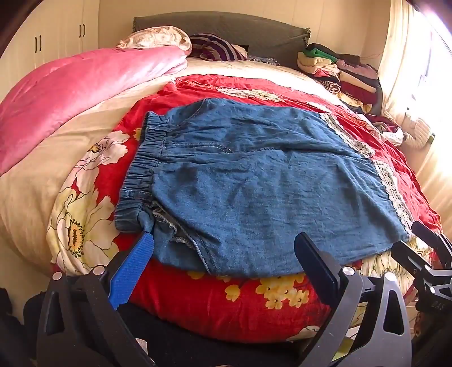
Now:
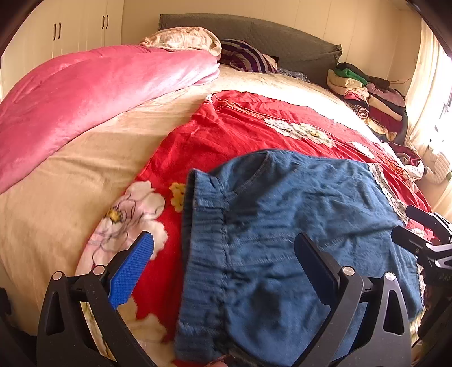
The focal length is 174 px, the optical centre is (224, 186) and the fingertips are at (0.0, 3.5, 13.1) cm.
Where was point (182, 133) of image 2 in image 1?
[145, 99]
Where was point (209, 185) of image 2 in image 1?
[158, 119]
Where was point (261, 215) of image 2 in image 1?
[192, 129]
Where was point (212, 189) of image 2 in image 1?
[159, 121]
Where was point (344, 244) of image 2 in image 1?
[275, 152]
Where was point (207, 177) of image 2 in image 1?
[157, 115]
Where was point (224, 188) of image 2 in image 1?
[169, 121]
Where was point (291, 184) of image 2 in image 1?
[221, 114]
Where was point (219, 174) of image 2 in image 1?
[166, 113]
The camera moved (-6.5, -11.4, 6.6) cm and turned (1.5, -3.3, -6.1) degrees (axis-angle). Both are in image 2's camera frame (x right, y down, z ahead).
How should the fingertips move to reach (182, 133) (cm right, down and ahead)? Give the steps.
Same point in image 1: (145, 99)
Lens distortion: too large to triangulate
Estimated depth ≈ 27.4 cm
Right of the camera ≈ -7.0 cm
Down from the camera ≈ -8.8 cm
From the fingertips = (right, down, depth) - fingertips = (-7.0, -8.8, 27.4) - (0.0, 3.5, 13.1) = (-7.0, -12.3, 14.3) cm
Would the fingertips close on that exact spot? no
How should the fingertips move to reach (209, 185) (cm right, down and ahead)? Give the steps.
Same point in image 1: (158, 119)
Lens distortion: too large to triangulate
Estimated depth ≈ 20.0 cm
Right of the camera = (x - centre x) * depth / focal length = (209 - 224) * 20.0 / 174 = -1.7 cm
Down from the camera = (y - centre y) * depth / focal length = (185 - 186) * 20.0 / 174 = -0.1 cm
From the fingertips = (right, down, depth) - fingertips = (-1.7, -0.1, 20.0) - (0.0, 3.5, 13.1) = (-1.7, -3.6, 6.9) cm
Would the fingertips close on that exact spot? no
